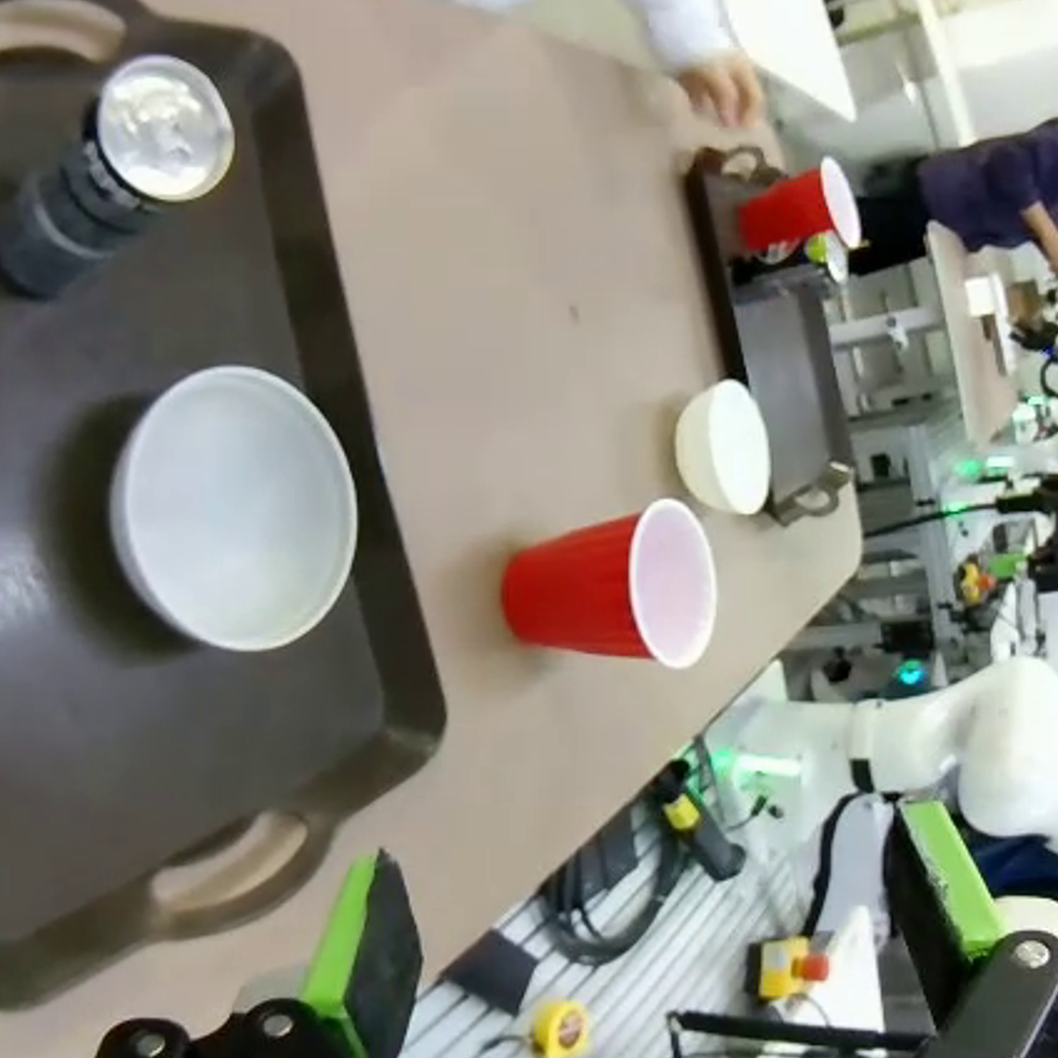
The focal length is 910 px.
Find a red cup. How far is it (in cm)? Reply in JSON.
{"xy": [622, 587], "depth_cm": 48.7}
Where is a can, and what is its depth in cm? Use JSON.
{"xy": [150, 150], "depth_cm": 24.3}
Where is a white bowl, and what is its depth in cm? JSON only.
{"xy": [235, 510], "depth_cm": 36.8}
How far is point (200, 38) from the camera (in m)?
0.368
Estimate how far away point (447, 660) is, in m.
0.503
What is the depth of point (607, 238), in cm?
71.1
